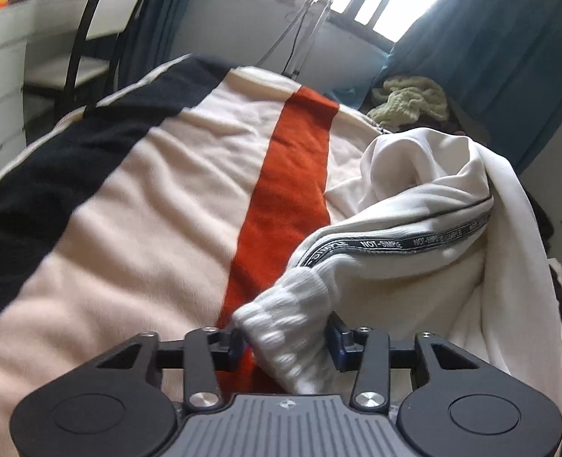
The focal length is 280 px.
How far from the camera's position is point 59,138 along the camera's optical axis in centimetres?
18.9

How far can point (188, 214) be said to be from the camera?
0.210 meters

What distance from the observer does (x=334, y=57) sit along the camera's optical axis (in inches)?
55.35

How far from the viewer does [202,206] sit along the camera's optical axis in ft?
0.741

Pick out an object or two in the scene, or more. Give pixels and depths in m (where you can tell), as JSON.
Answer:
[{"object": "ribbed cuff", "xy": [285, 325]}, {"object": "bright window", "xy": [380, 10]}, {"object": "white garment", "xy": [418, 232]}, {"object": "striped blanket", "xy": [140, 220], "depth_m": 0.185}]

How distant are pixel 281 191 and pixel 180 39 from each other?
166.1cm

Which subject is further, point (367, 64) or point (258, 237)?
point (367, 64)

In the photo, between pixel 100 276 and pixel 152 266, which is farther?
pixel 152 266

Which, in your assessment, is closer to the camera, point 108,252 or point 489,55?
point 108,252

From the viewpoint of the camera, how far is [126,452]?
1.52 inches

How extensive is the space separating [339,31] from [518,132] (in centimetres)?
148.1

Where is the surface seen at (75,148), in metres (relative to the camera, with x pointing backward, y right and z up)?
(-0.186, -0.174, 0.071)

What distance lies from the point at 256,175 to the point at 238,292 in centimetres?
14.0

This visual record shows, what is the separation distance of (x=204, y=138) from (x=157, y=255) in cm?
15.6

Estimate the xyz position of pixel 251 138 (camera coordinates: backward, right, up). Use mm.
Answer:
(-344, -37, 113)

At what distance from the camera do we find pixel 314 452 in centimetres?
4.5

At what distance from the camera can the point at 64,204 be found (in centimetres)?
15.3

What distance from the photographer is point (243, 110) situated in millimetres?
388
